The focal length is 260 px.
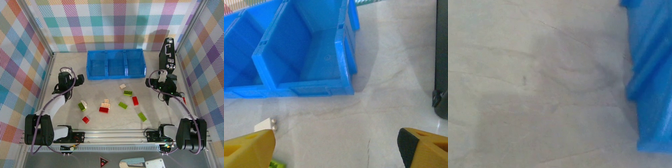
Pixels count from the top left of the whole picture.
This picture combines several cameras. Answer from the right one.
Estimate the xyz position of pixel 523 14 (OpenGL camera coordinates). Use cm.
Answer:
(-4.2, 8.1, -30.8)

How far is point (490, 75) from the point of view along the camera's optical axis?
0.263 metres

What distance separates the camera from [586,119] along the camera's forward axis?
0.252 meters

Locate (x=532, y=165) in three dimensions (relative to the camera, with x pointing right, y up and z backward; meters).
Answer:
(-0.023, -0.068, -0.225)

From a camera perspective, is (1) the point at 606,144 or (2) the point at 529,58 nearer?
(1) the point at 606,144

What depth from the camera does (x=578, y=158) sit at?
0.763ft

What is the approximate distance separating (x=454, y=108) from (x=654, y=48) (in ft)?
0.595

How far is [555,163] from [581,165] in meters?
0.023

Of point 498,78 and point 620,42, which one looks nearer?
point 498,78

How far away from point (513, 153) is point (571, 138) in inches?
2.07

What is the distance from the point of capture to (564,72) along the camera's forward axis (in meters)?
0.275

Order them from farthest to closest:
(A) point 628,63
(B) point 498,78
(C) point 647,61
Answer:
(A) point 628,63, (B) point 498,78, (C) point 647,61

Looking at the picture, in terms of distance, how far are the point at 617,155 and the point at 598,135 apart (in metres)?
0.025

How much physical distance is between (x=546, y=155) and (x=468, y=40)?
145 mm

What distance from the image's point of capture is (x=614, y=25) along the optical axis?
0.318m

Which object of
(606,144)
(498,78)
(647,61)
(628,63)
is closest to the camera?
(647,61)

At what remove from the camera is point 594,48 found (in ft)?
0.971

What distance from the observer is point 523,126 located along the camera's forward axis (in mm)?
242

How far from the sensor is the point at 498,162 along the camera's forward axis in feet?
0.732

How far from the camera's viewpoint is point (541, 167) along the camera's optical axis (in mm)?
225

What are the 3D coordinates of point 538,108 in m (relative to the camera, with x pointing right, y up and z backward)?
(-0.020, -0.023, -0.252)

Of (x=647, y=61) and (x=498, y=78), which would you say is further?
(x=498, y=78)

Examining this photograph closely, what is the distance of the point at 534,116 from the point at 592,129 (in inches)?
2.18
